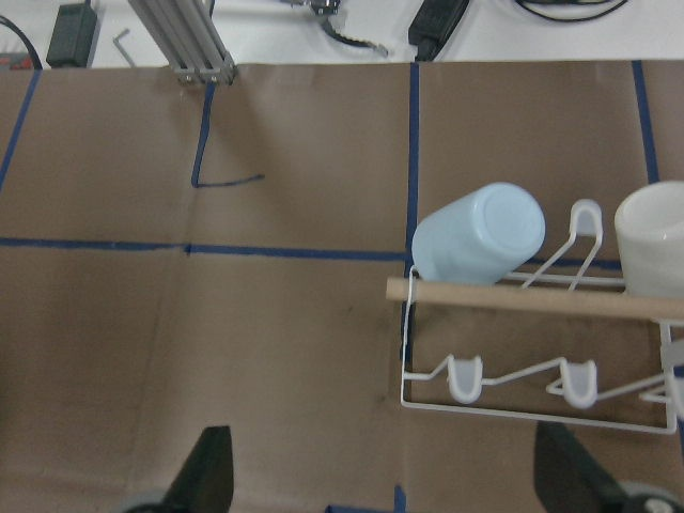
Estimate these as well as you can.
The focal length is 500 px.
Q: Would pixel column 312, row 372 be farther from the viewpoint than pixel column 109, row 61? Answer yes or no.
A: No
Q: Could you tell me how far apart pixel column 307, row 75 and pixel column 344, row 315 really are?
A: About 28.8 cm
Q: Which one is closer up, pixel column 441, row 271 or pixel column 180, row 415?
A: Pixel column 441, row 271
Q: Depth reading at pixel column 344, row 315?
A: About 48.6 cm
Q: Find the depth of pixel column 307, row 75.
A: About 57.9 cm
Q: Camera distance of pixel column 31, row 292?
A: About 53.5 cm
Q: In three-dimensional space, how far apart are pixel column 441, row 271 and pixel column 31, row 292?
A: About 44.4 cm
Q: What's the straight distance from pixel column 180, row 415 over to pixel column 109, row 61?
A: About 53.2 cm
